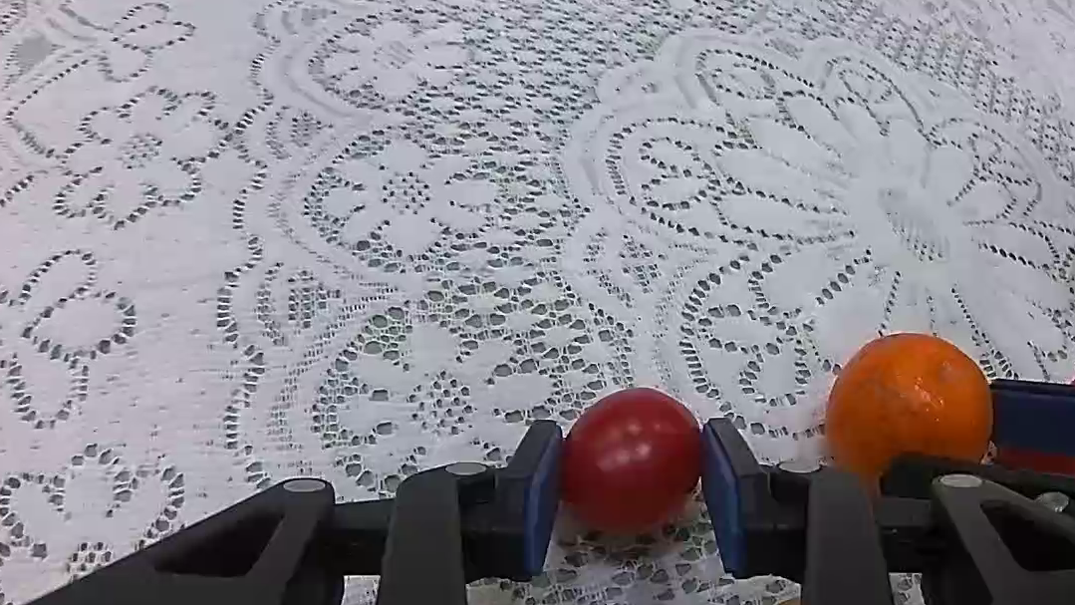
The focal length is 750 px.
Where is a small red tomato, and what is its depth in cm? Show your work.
Location: (633, 456)
Endpoints: (630, 389), (630, 532)
Apparent size = 532 - 389 = 143 px
Actual size: about 3.0 cm
Depth = focal length * actual size / apparent size = 750 * 3.0 / 143 = 15.7 cm
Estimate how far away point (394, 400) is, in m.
0.175
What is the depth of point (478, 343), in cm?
19.2
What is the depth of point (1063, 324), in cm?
25.6
